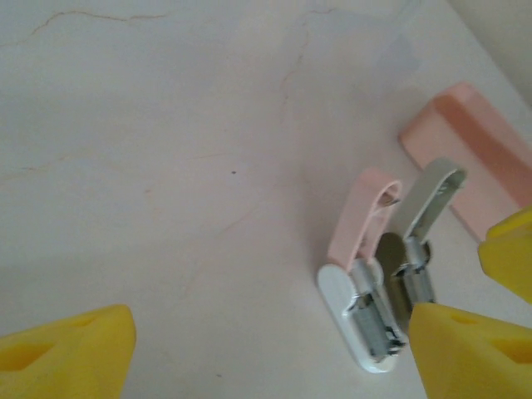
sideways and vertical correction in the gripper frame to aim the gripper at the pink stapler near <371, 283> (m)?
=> The in-plane displacement from the gripper axis to the pink stapler near <371, 283> amounts to 0.06 meters to the right and 0.05 meters down.
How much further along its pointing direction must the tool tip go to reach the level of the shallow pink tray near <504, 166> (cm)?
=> 27 centimeters along the approach axis.
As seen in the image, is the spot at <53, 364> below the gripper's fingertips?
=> Yes.
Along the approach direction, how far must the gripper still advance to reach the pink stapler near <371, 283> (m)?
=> About 0.08 meters, forward only.
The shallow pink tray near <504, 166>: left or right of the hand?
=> Right for the shallow pink tray near <504, 166>.
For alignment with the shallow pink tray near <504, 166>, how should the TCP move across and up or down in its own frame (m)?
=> Go 0.26 meters to the right and 0.05 meters down.
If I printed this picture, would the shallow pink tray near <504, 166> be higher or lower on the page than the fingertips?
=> In the picture, the shallow pink tray near <504, 166> appears higher than the fingertips.
